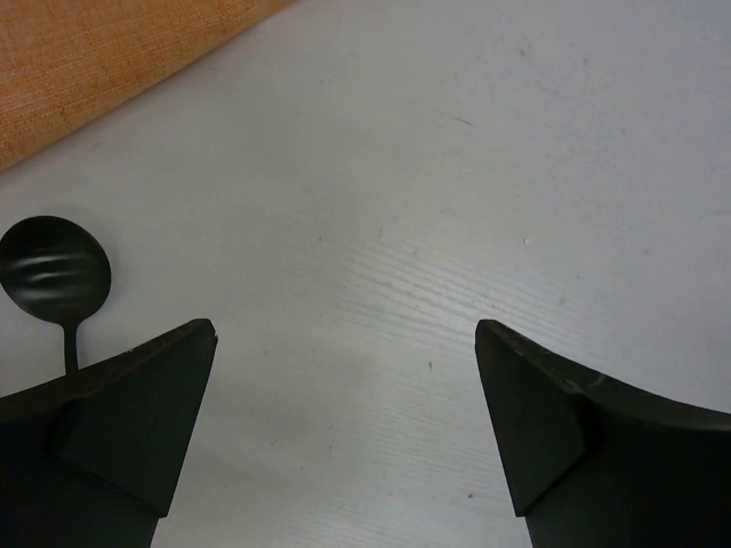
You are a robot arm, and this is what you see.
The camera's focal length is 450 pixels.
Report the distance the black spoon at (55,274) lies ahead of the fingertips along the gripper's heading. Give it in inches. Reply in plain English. Measured along the approach axis, the fingertips are short of the black spoon at (55,274) by 2.0 in.
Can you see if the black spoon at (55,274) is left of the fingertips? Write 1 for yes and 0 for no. 1
